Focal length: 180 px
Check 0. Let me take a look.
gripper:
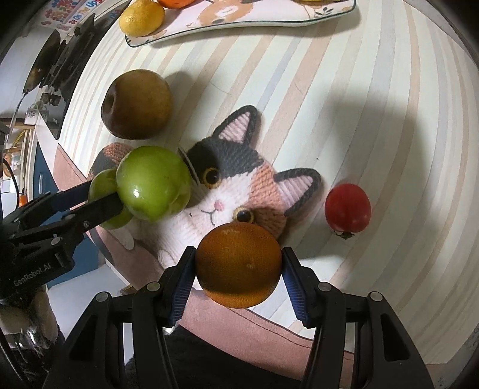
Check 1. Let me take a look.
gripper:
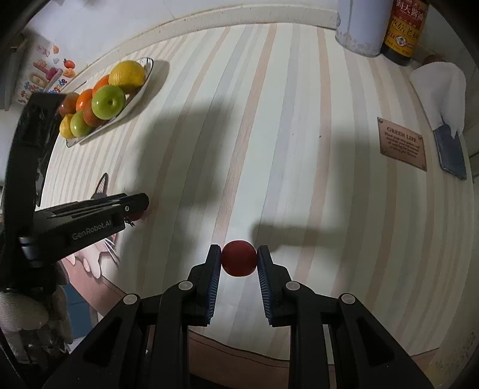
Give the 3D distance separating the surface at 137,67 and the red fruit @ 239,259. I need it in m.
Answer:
0.305 meters.
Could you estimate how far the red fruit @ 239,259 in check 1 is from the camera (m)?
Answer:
0.116 meters.
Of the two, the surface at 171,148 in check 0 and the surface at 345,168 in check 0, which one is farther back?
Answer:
The surface at 171,148 in check 0.
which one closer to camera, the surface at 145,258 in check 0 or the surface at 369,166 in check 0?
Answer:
The surface at 369,166 in check 0.
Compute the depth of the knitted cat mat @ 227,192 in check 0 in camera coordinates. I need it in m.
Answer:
0.140 meters.
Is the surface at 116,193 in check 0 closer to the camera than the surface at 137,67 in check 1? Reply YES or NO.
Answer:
YES.
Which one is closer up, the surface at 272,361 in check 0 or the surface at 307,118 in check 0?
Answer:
The surface at 307,118 in check 0.
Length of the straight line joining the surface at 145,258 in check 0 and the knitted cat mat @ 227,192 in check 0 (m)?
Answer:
0.122 meters.
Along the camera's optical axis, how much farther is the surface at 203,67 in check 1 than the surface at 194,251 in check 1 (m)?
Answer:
0.038 meters.
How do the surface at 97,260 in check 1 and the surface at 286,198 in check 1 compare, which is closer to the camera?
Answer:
The surface at 286,198 in check 1.
